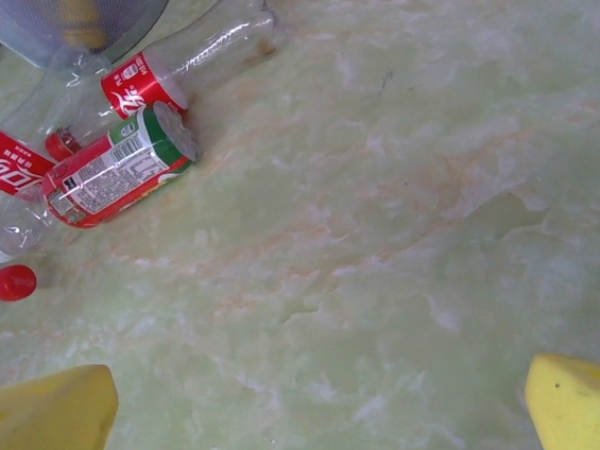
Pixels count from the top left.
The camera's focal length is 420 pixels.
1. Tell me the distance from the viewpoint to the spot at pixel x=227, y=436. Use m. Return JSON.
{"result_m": 0.28}
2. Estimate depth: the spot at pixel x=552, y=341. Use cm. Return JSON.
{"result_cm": 23}
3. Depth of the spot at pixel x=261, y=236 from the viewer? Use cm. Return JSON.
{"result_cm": 32}
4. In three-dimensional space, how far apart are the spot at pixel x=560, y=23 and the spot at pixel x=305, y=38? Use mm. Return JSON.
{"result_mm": 206}
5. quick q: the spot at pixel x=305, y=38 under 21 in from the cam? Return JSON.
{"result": true}
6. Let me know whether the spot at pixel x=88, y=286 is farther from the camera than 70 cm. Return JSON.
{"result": false}
